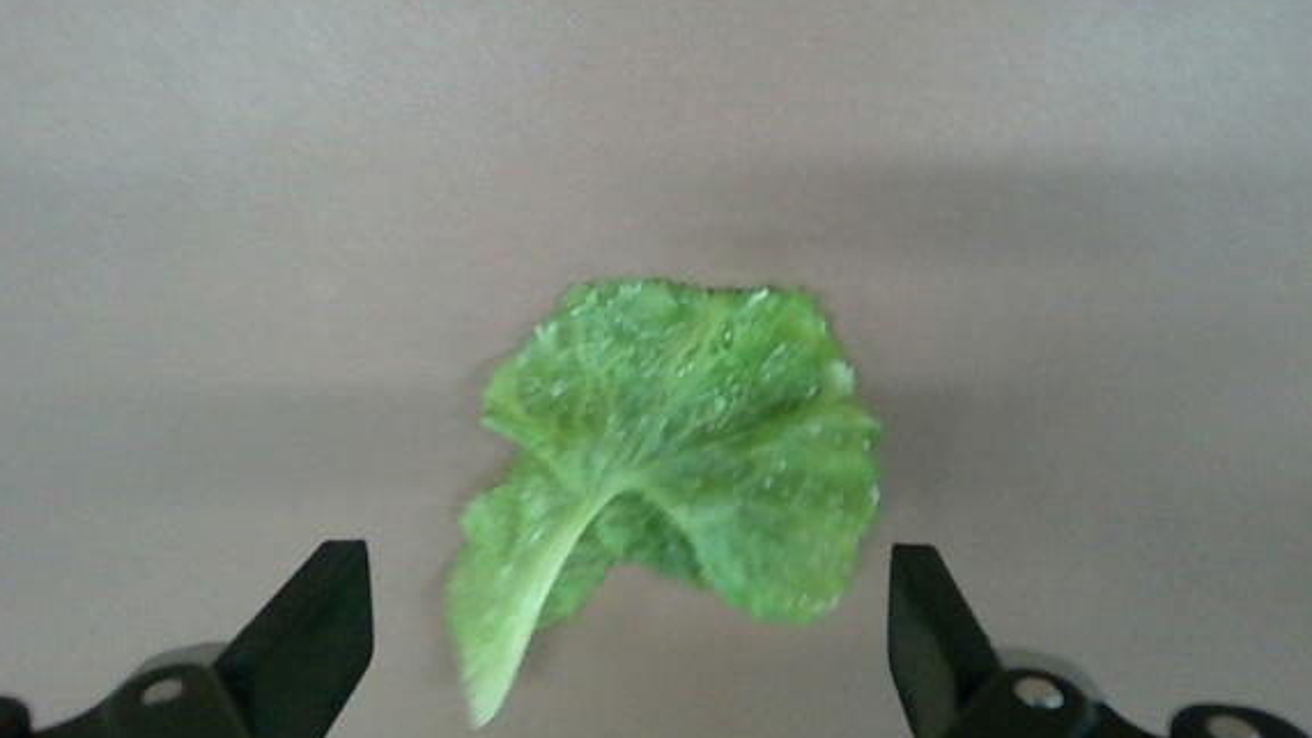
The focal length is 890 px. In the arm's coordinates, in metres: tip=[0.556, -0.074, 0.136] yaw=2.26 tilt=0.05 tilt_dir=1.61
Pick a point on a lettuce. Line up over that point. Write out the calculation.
Lettuce: pixel (695, 437)
Spot straight below the gripper: (639, 401)
Offset right in the picture ~ 0.017 m
Offset up in the picture ~ -0.012 m
Picture right, in the arm's axes = (cos(yaw), sin(yaw)) = (cos(2.26), sin(2.26)) = (-0.636, 0.772)
Picture up, in the arm's axes = (-sin(yaw), cos(yaw)) = (-0.772, -0.636)
Move = offset right * picture right + offset up * picture up = 0.017 * (-0.636, 0.772) + (-0.012) * (-0.772, -0.636) = (-0.002, 0.021) m
Goal = tip + move = (0.556, -0.074) + (-0.002, 0.021) = (0.554, -0.053) m
Length of the move = sqrt((-0.002)**2 + 0.021**2) = 0.021 m
Lined up to begin with (within 0.02 m)? 0.021 >= 0.02, so no
